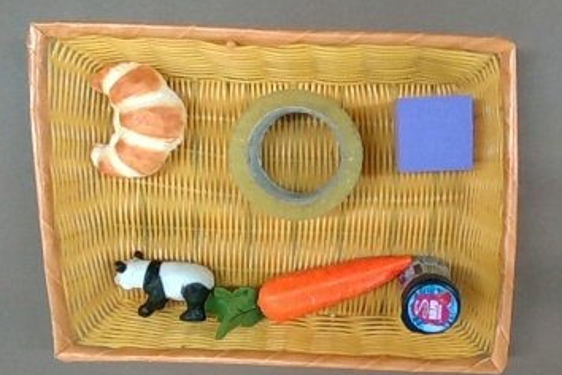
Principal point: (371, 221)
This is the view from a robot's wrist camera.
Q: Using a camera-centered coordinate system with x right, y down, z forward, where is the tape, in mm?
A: (-68, -13, 523)
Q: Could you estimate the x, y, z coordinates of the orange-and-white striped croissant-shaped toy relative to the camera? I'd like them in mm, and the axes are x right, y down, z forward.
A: (-184, -88, 510)
